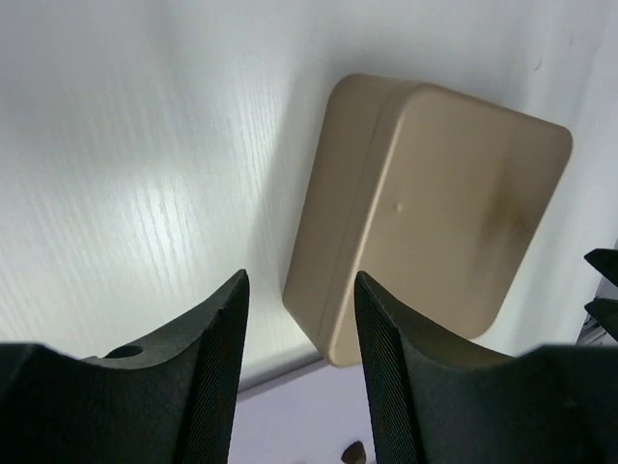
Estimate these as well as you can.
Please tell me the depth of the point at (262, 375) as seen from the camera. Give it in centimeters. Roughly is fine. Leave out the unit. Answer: 31
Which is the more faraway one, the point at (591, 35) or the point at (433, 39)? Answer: point at (591, 35)
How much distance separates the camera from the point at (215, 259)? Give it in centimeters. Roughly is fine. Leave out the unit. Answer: 24
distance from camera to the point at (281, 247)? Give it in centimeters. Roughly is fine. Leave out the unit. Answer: 26
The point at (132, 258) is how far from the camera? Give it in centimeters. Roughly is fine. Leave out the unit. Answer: 21
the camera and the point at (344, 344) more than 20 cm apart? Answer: Yes
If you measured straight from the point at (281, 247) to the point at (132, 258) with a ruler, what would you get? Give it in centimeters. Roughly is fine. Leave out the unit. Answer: 9
